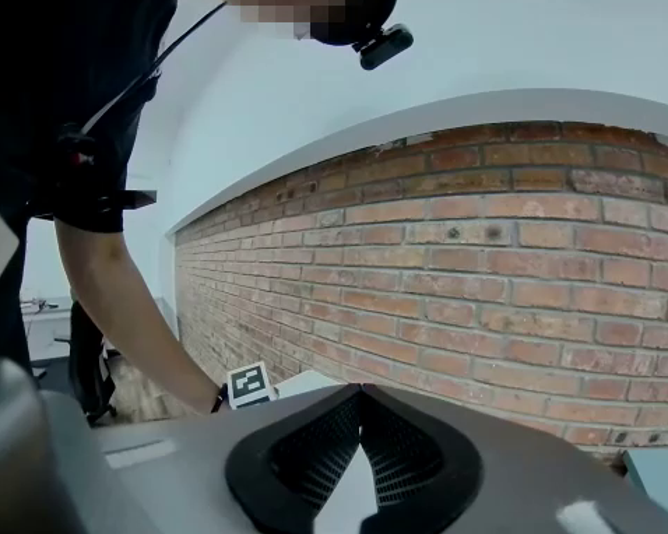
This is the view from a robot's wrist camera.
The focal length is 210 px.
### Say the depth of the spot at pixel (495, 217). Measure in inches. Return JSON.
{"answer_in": 13.2}

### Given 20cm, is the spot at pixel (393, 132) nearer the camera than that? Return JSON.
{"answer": false}

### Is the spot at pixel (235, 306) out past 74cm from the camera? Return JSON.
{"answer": true}

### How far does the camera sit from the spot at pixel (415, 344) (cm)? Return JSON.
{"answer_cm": 43.9}

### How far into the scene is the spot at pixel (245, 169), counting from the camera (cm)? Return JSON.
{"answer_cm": 69.4}

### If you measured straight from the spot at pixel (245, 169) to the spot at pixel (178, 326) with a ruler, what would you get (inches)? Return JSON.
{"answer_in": 96.7}

